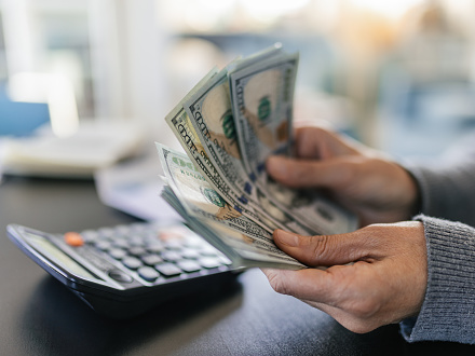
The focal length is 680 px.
Query: How far back from the lens is the calculator? Give it in cm.
Result: 42.0
